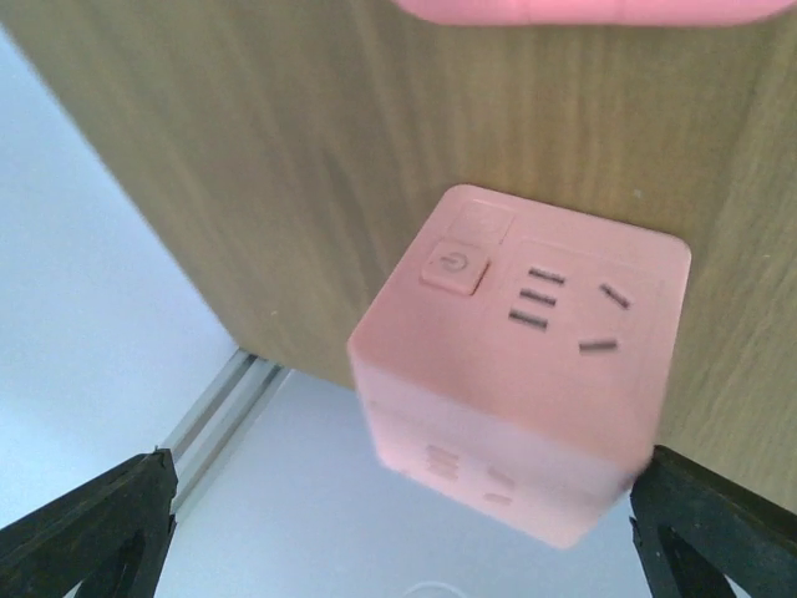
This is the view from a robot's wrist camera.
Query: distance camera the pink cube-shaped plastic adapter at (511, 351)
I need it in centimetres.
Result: The pink cube-shaped plastic adapter at (511, 351) sits about 9.3 centimetres away.
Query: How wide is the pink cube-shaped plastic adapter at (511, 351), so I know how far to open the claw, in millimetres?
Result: Around 58 millimetres, I'd say.
